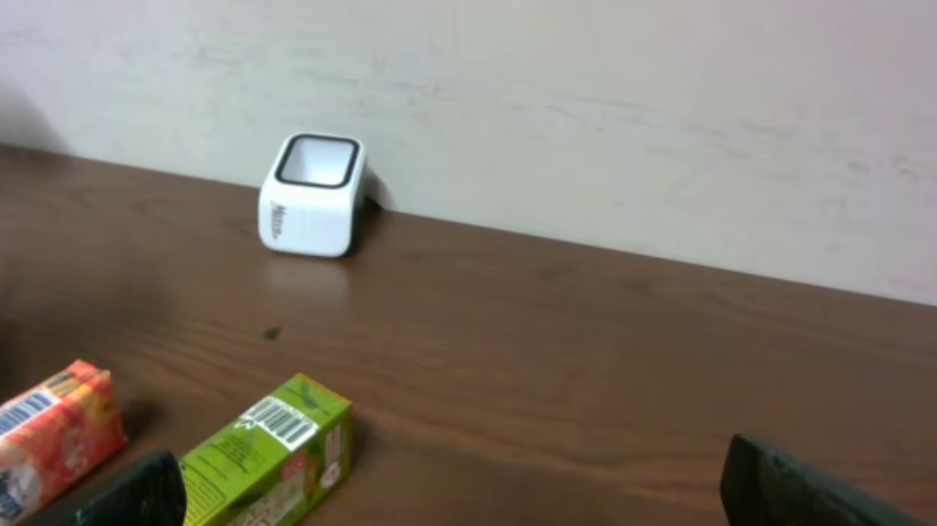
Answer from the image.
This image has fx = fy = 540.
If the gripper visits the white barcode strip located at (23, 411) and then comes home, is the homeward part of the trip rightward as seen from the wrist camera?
Yes

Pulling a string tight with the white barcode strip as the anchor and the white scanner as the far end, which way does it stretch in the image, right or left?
Right

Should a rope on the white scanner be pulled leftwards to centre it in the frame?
No

